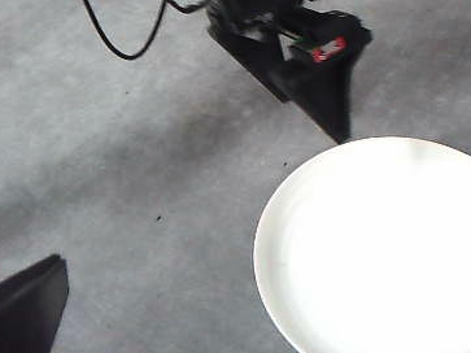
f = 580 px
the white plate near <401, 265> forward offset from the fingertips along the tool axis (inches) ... 10.3
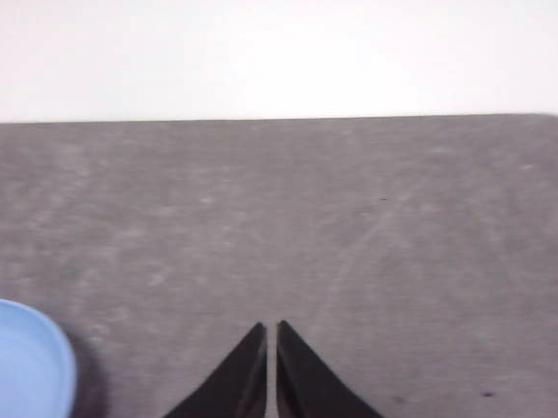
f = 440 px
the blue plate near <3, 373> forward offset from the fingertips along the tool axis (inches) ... 4.5
